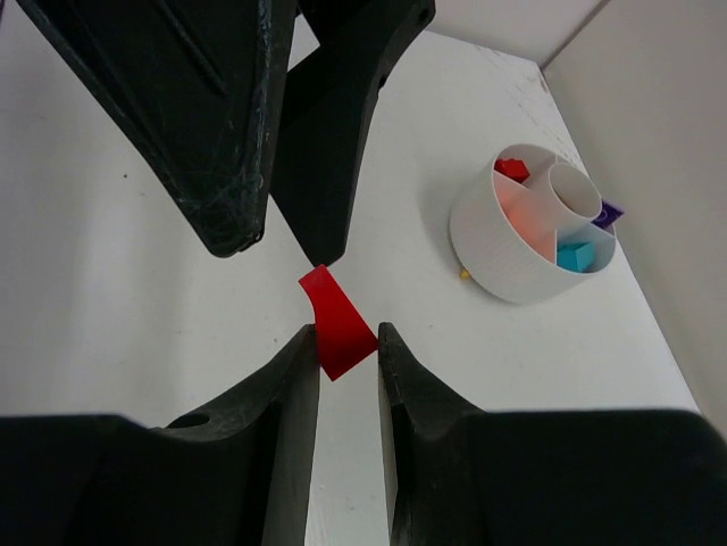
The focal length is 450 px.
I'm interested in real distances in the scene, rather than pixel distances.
Distance between the spot at pixel (x=40, y=242) and the spot at pixel (x=189, y=116) please

about 0.297 metres

How far is the spot at pixel (x=592, y=333) from the spot at pixel (x=83, y=207)?

about 0.517 metres

Which object, the spot at pixel (x=83, y=207) or the spot at pixel (x=592, y=333), has more distance to the camera?

the spot at pixel (x=592, y=333)

Tell me if the spot at pixel (x=211, y=183) is beyond 0.2 metres from the camera.

no

Is the spot at pixel (x=40, y=242) nearer to the camera than the spot at pixel (x=255, y=423), or the other way round?

the spot at pixel (x=255, y=423)

